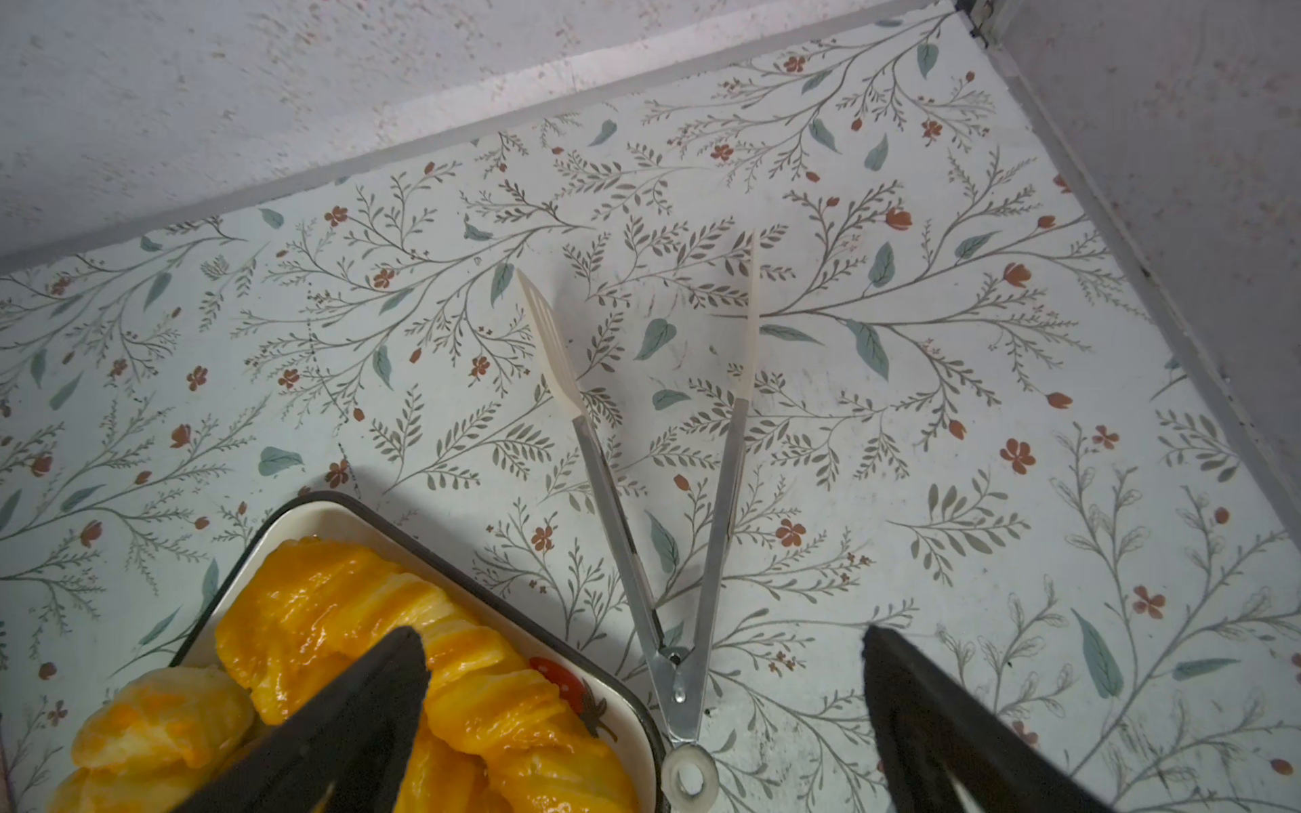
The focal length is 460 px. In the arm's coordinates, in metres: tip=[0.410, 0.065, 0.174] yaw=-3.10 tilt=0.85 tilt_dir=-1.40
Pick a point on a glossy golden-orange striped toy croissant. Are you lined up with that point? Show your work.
Glossy golden-orange striped toy croissant: pixel (322, 599)
Going straight down, the gripper lands at: (686, 611)
Offset right in the image ≈ -0.177 m
Offset up in the image ≈ 0.007 m
Image right, in the arm's axes = (cos(yaw), sin(yaw)) = (cos(-3.10), sin(-3.10)) = (-0.999, -0.042)
Image up, in the arm's axes = (-sin(yaw), cos(yaw)) = (0.042, -0.999)
Move = offset right * image right + offset up * image up = -0.177 * (-0.999, -0.042) + 0.007 * (0.042, -0.999) = (0.177, 0.000) m
Target = tip + move = (0.410, 0.065) + (0.177, 0.000) = (0.587, 0.065) m
Distance to move = sqrt(0.177^2 + 0.000^2) = 0.177 m
Lined up (within 0.02 m)? 0.177 >= 0.02, so no
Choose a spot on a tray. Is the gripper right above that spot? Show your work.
Tray: pixel (327, 515)
Going straight down, the gripper lands at: (686, 611)
Offset right in the image ≈ -0.204 m
Offset up in the image ≈ 0.050 m
Image right, in the arm's axes = (cos(yaw), sin(yaw)) = (cos(-3.10), sin(-3.10)) = (-0.999, -0.042)
Image up, in the arm's axes = (-sin(yaw), cos(yaw)) = (0.042, -0.999)
Move = offset right * image right + offset up * image up = -0.204 * (-0.999, -0.042) + 0.050 * (0.042, -0.999) = (0.206, -0.041) m
Target = tip + move = (0.410, 0.065) + (0.206, -0.041) = (0.616, 0.024) m
Distance to move = sqrt(0.206^2 + (-0.041)^2) = 0.210 m
Lined up (within 0.02 m)? 0.210 >= 0.02, so no
